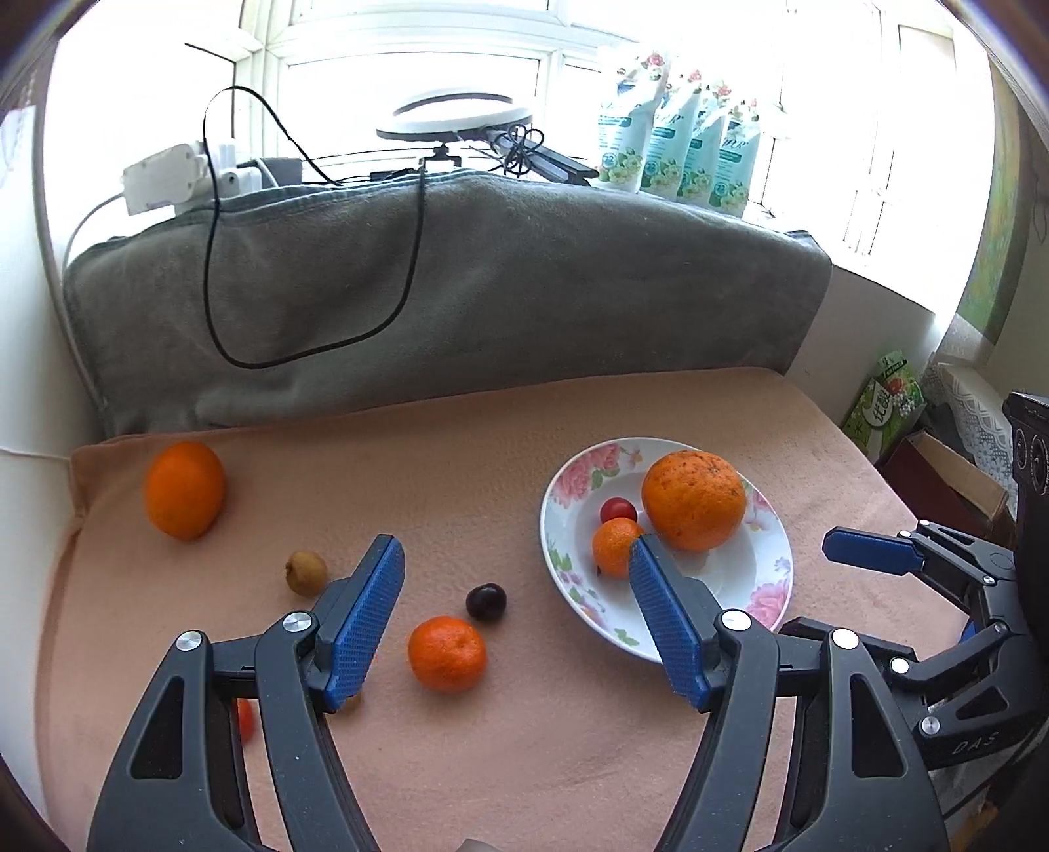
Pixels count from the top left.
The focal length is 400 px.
How far is the dark cherry at (x=486, y=601) away from the mandarin at (x=448, y=654)? Measure in cm. About 4.3 cm, straight-line.
The dark cherry at (x=486, y=601) width? Measure in cm. Roughly 2.3 cm.
Which is closer to where the photo was taken from, the mandarin at (x=448, y=654) or the dark cherry at (x=486, y=601)? The mandarin is nearer.
